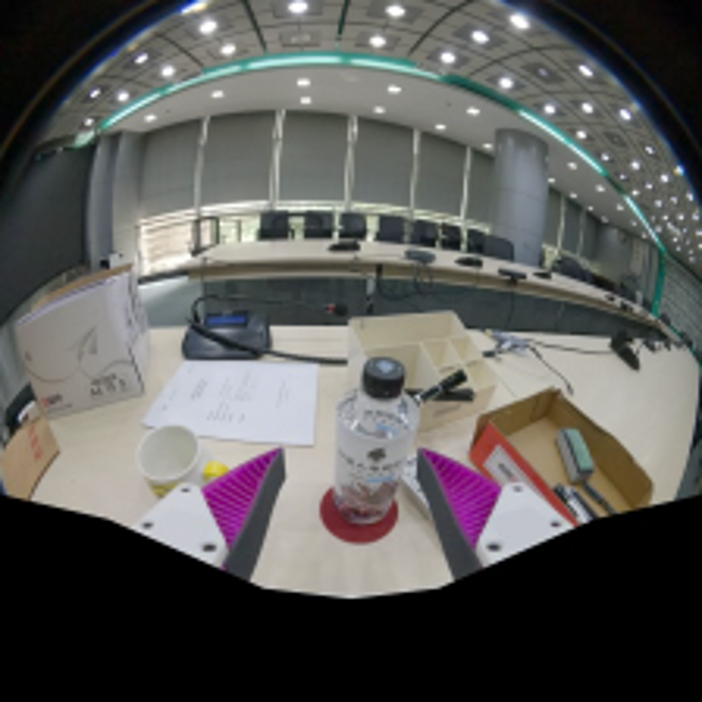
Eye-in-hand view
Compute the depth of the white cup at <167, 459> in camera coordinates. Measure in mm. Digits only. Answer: 244
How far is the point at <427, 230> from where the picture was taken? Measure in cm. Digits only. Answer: 496
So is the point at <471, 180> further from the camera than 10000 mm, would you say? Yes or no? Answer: no
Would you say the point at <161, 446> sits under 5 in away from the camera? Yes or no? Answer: no
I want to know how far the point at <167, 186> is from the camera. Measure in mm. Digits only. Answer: 3355
